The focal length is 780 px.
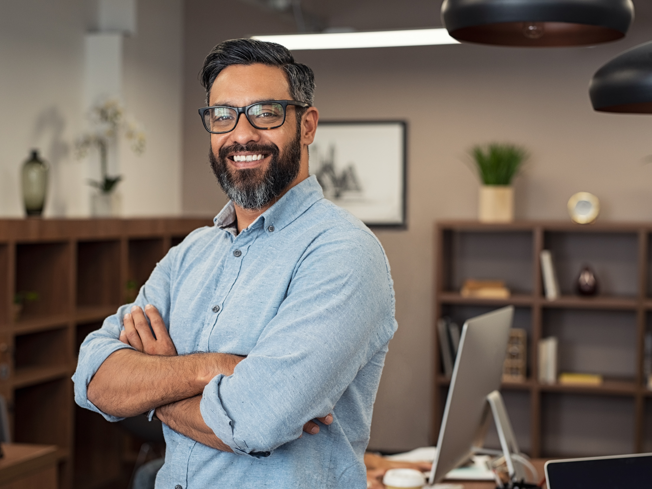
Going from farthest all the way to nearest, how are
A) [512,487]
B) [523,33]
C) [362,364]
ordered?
[512,487] → [523,33] → [362,364]

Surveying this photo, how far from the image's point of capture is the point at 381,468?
98.5 inches

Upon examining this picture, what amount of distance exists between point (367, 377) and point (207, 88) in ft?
2.43

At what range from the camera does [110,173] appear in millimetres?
5124

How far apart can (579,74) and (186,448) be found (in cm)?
460

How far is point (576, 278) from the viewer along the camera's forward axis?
5.34 m

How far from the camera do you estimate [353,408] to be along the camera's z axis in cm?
157

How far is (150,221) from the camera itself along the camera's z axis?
16.2 ft

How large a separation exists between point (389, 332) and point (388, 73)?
4391 millimetres

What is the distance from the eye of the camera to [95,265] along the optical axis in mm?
4753

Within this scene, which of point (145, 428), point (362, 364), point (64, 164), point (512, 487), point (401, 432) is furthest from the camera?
point (401, 432)

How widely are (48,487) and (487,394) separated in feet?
5.24

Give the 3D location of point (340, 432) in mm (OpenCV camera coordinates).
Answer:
(29, 368, 1542)

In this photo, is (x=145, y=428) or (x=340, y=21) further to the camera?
(x=340, y=21)

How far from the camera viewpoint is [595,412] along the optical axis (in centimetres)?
539

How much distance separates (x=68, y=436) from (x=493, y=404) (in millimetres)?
2685

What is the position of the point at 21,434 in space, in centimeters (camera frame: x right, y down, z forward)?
(-168, 105, 431)

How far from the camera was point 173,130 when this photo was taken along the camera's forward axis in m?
5.97

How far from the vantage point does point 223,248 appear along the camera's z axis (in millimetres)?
1754

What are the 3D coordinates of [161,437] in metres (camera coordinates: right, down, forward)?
(-0.85, 1.00, 4.03)

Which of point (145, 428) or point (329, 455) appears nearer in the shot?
point (329, 455)

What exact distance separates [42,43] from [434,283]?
115 inches
